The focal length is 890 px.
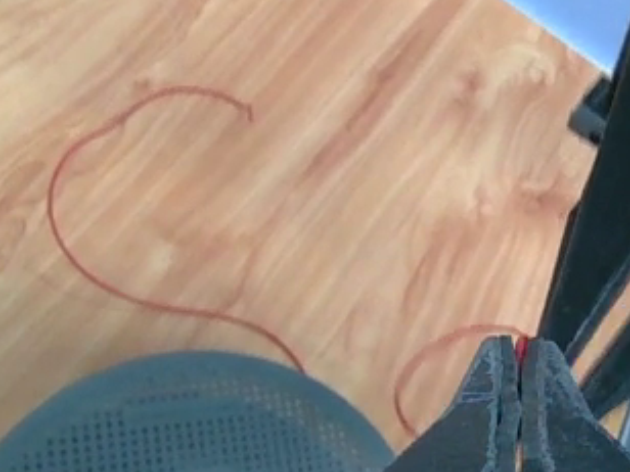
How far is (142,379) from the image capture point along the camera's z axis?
42.1 cm

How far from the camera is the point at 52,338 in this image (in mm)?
490

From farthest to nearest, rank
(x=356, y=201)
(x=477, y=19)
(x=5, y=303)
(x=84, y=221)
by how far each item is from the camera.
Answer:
(x=477, y=19) → (x=356, y=201) → (x=84, y=221) → (x=5, y=303)

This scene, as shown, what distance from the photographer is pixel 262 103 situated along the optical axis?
594 millimetres

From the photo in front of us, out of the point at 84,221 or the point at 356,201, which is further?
the point at 356,201

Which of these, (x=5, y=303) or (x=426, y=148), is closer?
(x=5, y=303)

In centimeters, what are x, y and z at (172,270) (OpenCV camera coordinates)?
(-7.5, 1.9, 52.3)

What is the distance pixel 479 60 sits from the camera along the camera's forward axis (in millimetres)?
666

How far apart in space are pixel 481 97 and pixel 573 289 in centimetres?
48.3

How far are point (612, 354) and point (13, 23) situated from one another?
478 mm

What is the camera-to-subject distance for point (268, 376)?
17.10 inches

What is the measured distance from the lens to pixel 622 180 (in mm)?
173

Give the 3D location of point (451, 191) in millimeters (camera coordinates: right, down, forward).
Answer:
(94, -31, 601)

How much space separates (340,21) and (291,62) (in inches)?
2.25

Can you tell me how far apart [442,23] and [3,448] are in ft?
1.424

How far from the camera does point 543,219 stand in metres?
0.610

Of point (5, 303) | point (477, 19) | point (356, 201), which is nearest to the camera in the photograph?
point (5, 303)

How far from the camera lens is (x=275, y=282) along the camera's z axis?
21.08 inches

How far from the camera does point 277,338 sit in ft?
1.700

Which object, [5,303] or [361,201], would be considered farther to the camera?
[361,201]

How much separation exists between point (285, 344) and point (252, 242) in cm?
6.6

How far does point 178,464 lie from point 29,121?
23.5 cm

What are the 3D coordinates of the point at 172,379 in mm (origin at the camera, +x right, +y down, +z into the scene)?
(-61, 65, 424)
